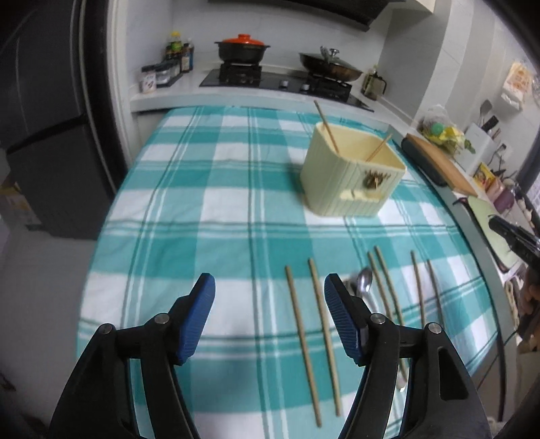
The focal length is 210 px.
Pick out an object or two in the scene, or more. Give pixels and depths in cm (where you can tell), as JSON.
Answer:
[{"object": "metal spoon", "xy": [365, 281], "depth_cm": 27.1}, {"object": "dark fridge", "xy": [50, 128]}, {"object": "cream ribbed holder", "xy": [350, 175], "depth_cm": 29.6}]

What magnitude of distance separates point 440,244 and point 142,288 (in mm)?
606

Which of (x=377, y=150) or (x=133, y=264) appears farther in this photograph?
(x=377, y=150)

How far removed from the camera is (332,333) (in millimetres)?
238

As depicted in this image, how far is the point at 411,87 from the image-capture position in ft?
2.379

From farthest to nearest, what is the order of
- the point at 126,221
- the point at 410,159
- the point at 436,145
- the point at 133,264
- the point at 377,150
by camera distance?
the point at 436,145
the point at 410,159
the point at 377,150
the point at 126,221
the point at 133,264

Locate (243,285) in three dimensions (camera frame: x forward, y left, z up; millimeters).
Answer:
(267, 32, -81)

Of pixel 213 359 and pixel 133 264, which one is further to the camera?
pixel 133 264

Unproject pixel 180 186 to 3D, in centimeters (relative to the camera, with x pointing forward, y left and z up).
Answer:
(36.3, 16.5, 7.0)

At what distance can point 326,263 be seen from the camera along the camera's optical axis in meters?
0.307

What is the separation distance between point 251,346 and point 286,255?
0.464 ft

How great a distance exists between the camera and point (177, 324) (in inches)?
2.80

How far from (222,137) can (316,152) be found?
0.272 m

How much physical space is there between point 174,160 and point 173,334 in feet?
1.398

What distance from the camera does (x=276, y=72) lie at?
37.94 inches

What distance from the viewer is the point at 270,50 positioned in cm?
88.4

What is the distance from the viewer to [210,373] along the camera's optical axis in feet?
0.612

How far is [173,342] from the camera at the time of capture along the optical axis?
6.4 cm
